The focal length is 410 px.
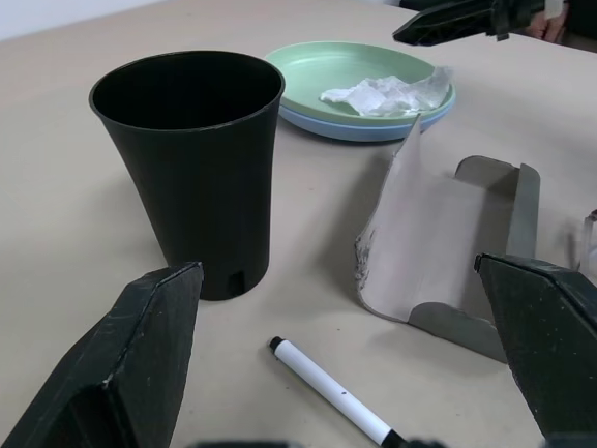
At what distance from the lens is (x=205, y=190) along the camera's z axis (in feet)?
0.561

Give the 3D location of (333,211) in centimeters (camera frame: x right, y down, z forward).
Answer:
(2.4, -0.8, 27.9)

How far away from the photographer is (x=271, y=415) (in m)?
0.181

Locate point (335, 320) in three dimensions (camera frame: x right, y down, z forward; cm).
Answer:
(2.0, 5.1, 21.7)

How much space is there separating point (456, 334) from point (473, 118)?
0.813 feet

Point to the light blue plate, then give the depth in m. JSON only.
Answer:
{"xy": [366, 131], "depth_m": 0.330}

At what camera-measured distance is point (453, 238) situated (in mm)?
262

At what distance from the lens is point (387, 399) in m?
0.187

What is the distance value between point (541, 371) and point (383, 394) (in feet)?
0.401

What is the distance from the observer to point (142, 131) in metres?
0.148

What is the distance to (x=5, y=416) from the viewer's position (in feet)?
0.578

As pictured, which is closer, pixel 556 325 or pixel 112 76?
pixel 556 325

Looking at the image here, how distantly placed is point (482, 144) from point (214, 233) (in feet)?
0.861

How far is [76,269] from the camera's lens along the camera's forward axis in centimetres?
23.5

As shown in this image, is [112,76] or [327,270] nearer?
[112,76]

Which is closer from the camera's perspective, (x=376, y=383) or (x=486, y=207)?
(x=376, y=383)

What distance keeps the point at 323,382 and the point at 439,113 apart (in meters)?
0.264

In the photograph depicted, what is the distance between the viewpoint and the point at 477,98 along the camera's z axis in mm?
409
